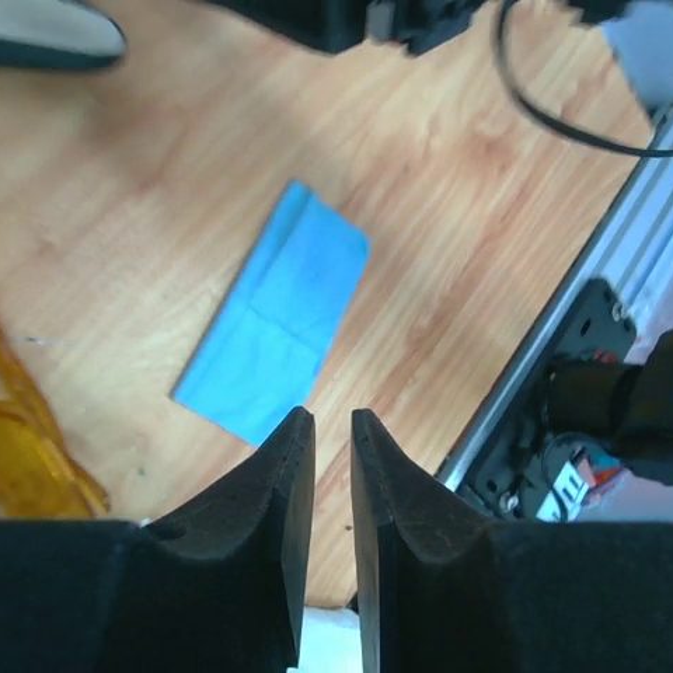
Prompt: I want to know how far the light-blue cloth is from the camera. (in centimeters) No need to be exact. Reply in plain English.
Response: The camera is 33 centimetres from the light-blue cloth.

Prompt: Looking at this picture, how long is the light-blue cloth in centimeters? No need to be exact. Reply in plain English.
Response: I'd say 14 centimetres.

